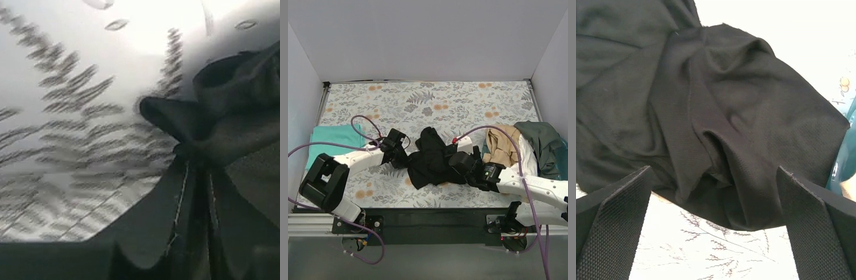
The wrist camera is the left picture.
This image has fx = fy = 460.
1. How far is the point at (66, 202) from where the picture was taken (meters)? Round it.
0.15
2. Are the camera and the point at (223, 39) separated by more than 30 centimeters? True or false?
false
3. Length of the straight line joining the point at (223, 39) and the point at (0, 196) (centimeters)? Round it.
8
